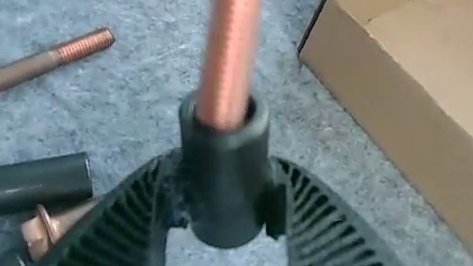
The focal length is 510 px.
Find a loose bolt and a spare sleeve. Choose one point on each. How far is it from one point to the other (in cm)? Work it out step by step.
Loose bolt: pixel (19, 70), depth ≈ 20.9 cm
Spare sleeve: pixel (39, 182), depth ≈ 18.1 cm
Difference across the image ≈ 4.5 cm
Depth difference = 20.9 − 18.1 = 2.8 cm
Straight-line distance = √(difference across the image² + depth difference²) = √(4.5² + 2.8²) = 5.3 cm
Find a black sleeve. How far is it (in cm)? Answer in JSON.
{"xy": [224, 156], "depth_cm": 9.7}
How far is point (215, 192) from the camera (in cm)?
10.2
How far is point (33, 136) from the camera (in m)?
0.20
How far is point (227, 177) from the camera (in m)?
0.10
